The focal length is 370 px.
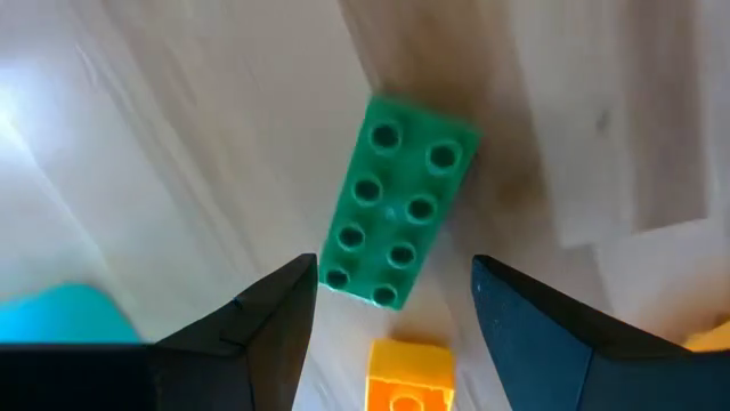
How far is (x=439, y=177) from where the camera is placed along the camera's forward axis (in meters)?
0.102

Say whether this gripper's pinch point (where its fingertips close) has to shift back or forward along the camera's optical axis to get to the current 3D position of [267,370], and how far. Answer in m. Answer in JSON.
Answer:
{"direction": "back", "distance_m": 0.043}

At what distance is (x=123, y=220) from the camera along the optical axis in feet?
0.494

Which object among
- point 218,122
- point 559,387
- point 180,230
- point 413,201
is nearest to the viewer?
point 559,387

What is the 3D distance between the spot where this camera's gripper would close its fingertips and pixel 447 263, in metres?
0.032

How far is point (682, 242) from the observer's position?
0.394 feet

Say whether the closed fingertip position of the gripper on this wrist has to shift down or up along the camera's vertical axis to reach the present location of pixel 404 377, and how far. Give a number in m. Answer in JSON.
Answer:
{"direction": "down", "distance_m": 0.041}

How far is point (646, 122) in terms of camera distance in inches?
4.25

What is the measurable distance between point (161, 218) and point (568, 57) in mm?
154

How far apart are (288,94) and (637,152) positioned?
0.362ft

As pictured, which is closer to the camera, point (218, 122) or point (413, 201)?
point (413, 201)

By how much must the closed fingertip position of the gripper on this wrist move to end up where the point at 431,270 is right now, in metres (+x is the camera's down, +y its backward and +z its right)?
(0.004, -0.028, 0.014)

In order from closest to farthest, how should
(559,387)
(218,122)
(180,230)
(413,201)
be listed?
1. (559,387)
2. (413,201)
3. (218,122)
4. (180,230)

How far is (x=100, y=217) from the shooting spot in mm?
152

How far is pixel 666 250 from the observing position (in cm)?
12.2

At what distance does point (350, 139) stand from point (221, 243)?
0.069 meters

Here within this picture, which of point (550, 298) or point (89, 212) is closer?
point (550, 298)

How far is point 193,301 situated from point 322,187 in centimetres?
8.4

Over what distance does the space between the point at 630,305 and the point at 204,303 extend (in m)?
0.169

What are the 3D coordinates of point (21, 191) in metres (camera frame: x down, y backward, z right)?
(-0.007, -0.152, -0.144)

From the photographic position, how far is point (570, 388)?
64 mm

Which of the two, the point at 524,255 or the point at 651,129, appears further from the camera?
the point at 524,255

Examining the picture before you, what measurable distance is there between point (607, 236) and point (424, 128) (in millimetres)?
77

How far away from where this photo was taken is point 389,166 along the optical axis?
102mm

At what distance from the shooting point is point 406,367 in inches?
5.38

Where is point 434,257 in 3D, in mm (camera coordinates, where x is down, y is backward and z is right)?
(18, -136, 24)

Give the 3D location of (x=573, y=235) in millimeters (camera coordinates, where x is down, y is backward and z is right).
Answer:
(9, -125, 70)
